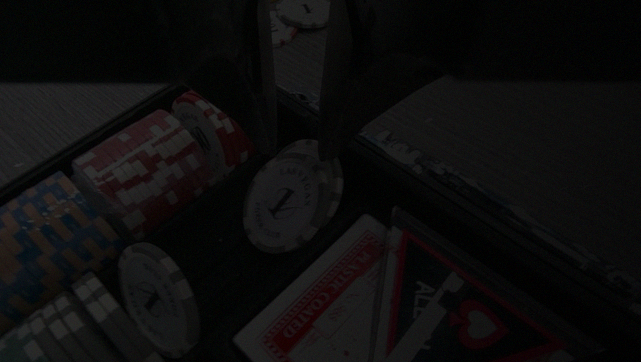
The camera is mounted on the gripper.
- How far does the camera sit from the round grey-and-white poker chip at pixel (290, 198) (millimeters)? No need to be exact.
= 152
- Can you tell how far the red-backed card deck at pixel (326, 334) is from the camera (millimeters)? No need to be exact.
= 124
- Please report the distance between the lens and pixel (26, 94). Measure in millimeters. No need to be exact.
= 229
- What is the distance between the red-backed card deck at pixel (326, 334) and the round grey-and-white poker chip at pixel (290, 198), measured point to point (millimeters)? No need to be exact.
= 51
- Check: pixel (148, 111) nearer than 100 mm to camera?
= No.
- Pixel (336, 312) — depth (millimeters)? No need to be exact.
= 129
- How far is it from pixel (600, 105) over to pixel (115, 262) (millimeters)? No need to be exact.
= 248
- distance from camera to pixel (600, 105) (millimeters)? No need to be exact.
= 228
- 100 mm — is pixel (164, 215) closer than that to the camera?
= No.
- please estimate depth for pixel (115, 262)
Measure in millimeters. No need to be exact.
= 138
